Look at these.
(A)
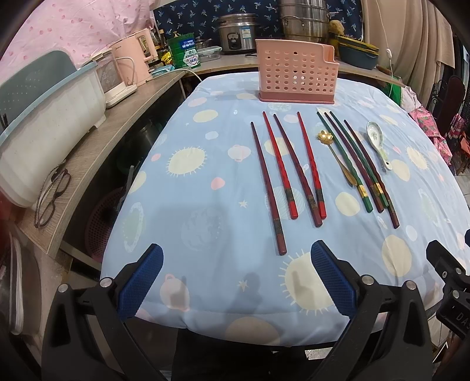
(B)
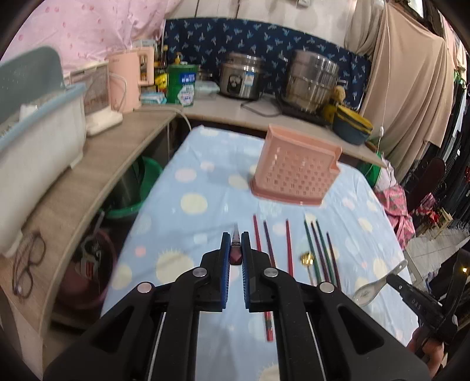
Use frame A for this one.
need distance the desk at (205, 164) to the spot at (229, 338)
8.8 in
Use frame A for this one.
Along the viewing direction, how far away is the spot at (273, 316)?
5.1 in
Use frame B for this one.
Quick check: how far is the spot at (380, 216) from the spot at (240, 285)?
19.5 in
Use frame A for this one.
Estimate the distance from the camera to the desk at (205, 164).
10.2 in
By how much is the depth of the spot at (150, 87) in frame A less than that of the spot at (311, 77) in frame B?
7.1 in
